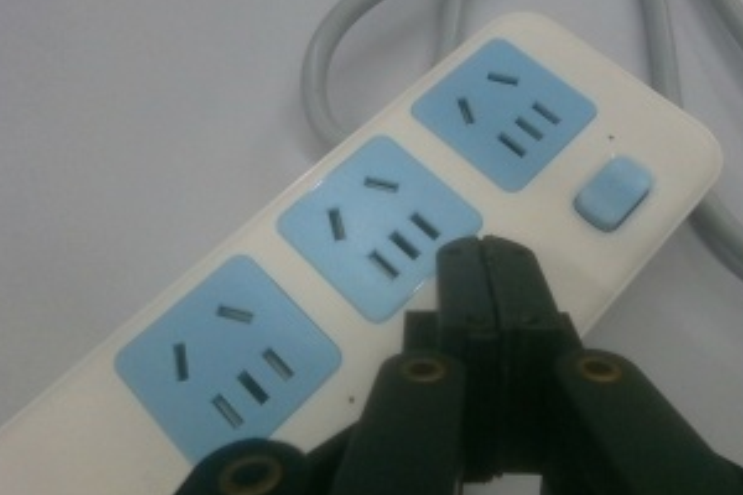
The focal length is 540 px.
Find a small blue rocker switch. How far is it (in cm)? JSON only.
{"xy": [612, 189], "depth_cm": 12.2}
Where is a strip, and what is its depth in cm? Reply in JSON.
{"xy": [367, 258], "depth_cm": 11.6}
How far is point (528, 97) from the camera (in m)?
0.133
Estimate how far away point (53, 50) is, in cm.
17.5
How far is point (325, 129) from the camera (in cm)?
14.8
